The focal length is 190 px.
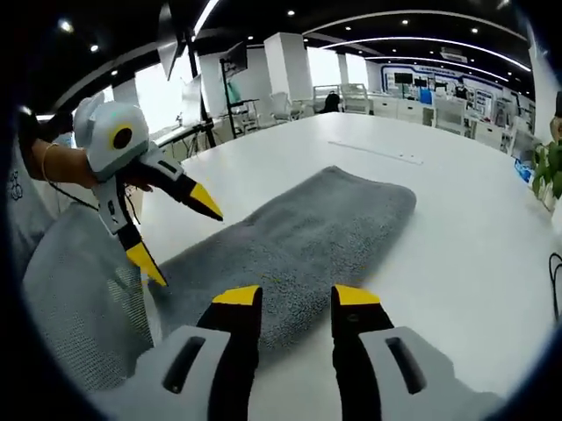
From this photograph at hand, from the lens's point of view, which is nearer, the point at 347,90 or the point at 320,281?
the point at 320,281

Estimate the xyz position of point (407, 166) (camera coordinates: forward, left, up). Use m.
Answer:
(0.359, -0.267, 0.089)

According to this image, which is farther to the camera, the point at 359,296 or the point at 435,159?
the point at 435,159

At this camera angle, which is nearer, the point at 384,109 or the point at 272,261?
the point at 272,261

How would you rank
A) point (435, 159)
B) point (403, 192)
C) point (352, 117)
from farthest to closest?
1. point (352, 117)
2. point (435, 159)
3. point (403, 192)

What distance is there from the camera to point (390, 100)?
211.1 centimetres

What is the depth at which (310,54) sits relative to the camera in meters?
4.06

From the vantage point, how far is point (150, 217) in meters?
0.34

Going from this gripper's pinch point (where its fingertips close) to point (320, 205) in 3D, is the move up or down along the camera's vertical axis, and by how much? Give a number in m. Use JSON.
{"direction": "up", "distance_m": 0.054}

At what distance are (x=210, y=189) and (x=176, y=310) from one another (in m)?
0.30

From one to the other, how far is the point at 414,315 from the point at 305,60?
535.0cm

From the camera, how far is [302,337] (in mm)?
131

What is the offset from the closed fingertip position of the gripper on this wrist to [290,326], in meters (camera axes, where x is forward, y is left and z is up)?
(0.005, 0.011, -0.048)

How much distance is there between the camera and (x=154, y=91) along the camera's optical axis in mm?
2912

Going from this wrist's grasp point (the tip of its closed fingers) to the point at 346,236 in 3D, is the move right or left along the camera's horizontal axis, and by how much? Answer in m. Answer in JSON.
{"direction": "right", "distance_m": 0.053}

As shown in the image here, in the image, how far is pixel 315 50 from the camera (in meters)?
4.06

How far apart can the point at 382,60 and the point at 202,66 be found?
6.20 meters

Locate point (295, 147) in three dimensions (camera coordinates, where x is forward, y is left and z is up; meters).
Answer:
(0.545, -0.016, 0.173)

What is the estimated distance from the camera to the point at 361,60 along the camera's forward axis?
5.04 meters

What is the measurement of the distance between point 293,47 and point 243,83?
5.403 feet

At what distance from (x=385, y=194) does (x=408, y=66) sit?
7.41 meters

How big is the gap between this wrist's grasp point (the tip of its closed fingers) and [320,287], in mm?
41

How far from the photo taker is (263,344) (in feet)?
0.41

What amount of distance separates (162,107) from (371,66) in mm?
7131

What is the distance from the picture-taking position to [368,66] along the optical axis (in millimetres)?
5124

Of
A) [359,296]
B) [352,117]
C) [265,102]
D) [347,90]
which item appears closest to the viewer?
[359,296]

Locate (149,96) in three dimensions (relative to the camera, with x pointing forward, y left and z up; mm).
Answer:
(2897, 3363, 2587)
